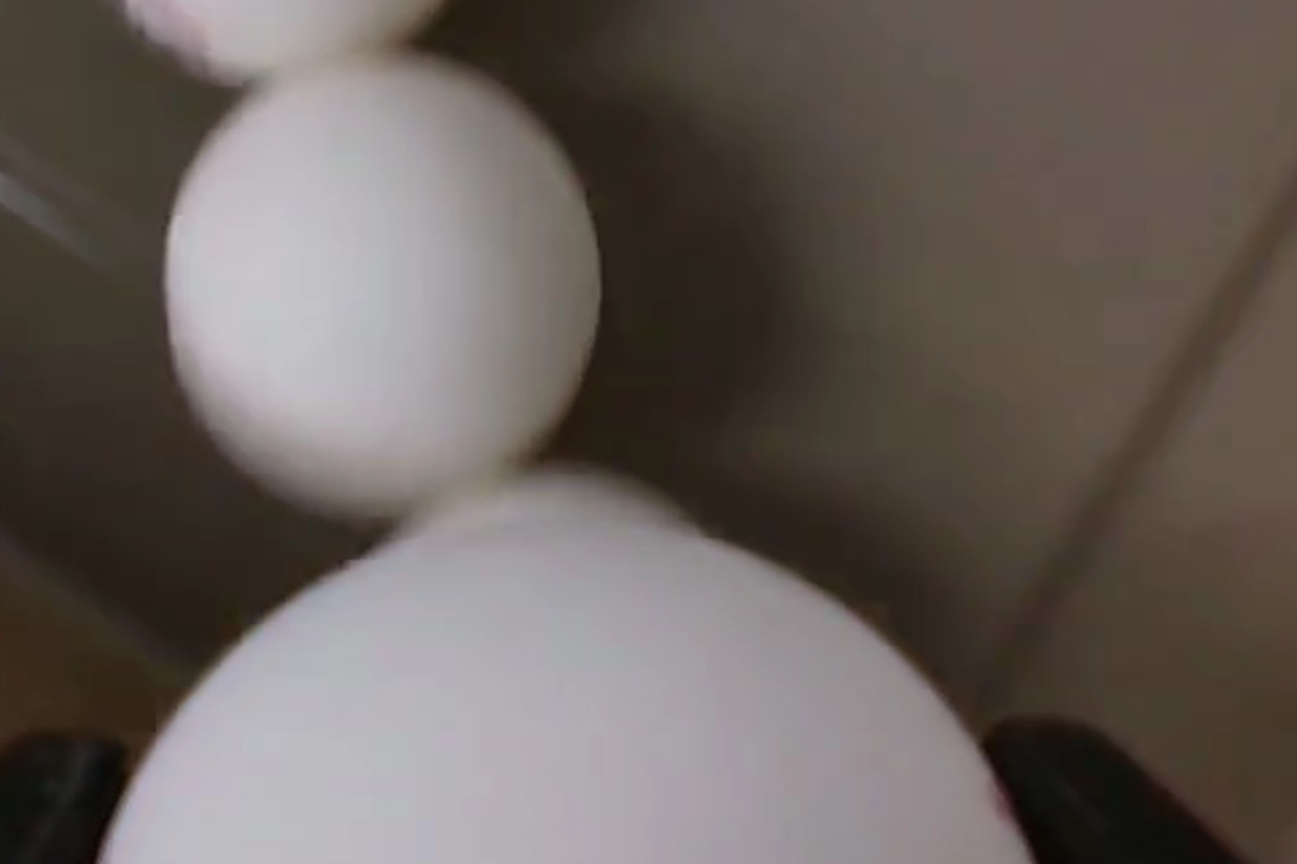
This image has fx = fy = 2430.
**Question:** I'm curious, is the plain ball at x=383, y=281 wider than 3.4 in?
[A] No [B] Yes
**Answer:** A

**Question:** pick left or right: which way must the plain ball move to be horizontally centred in the image?
[A] left [B] right
**Answer:** B

